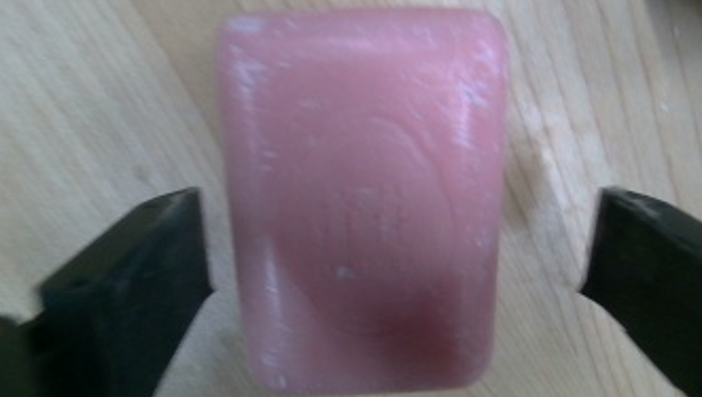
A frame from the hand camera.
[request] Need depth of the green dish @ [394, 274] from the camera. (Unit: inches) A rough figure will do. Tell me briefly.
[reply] I don't see the green dish anywhere in the frame.
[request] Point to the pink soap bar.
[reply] [365, 198]
